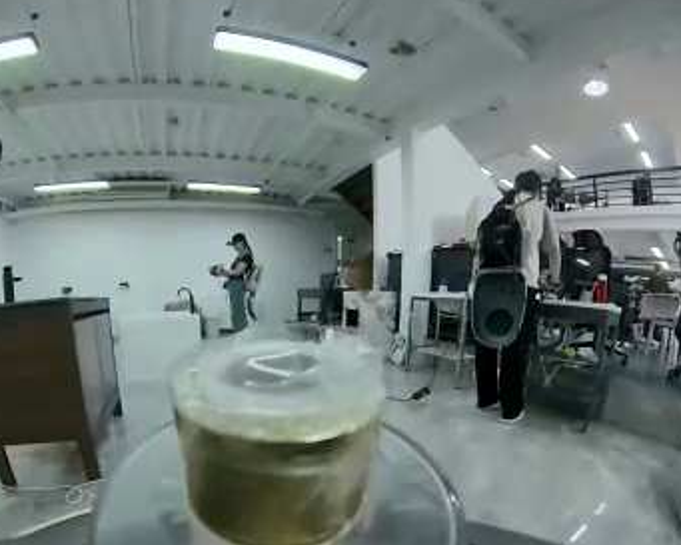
Depth reading at the surface at (x=414, y=224)?
=> 3.45 meters
Estimate depth: the surface at (x=448, y=172).
=> 4.81 meters
how far away is the surface at (x=242, y=304) from the camera in this shot
=> 3.95 meters
Need to know the nearer one: the surface at (x=230, y=134) or the surface at (x=72, y=446).
=> the surface at (x=72, y=446)
